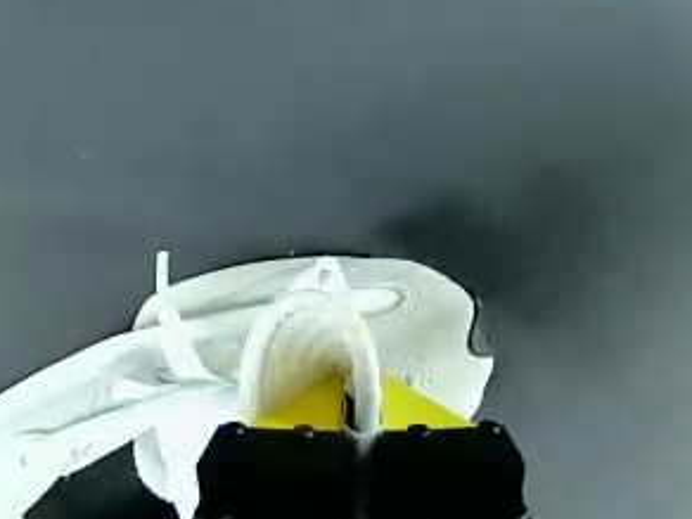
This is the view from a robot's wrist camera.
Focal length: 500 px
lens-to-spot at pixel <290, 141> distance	185 mm.
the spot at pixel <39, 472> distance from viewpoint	150 mm.
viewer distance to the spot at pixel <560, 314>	212 mm.
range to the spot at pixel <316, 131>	186 mm.
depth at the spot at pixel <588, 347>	217 mm.
